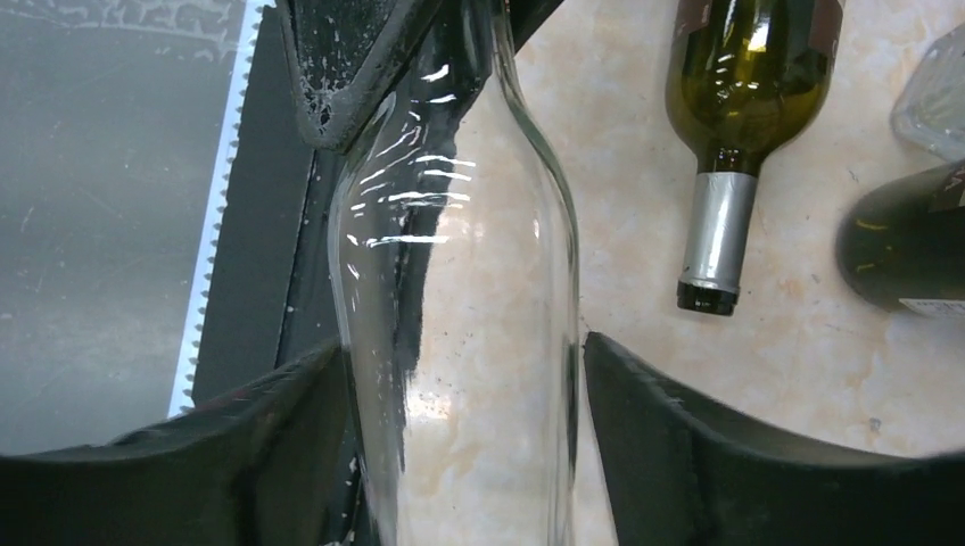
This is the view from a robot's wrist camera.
Centering the tool tip on the green bottle near (902, 226) calls for a sideways translation of 0.194 m right.
The along-axis distance from the fingertips to the green bottle near (902, 226) works out to 0.078 m.
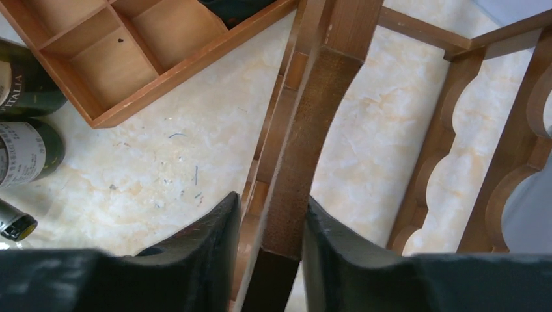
Centering the tool tip on the bottle near (31, 142) calls for a sideways translation of 0.240 m left.
The along-axis distance from the fingertips to the bottle near (31, 142) works out to 0.111 m.
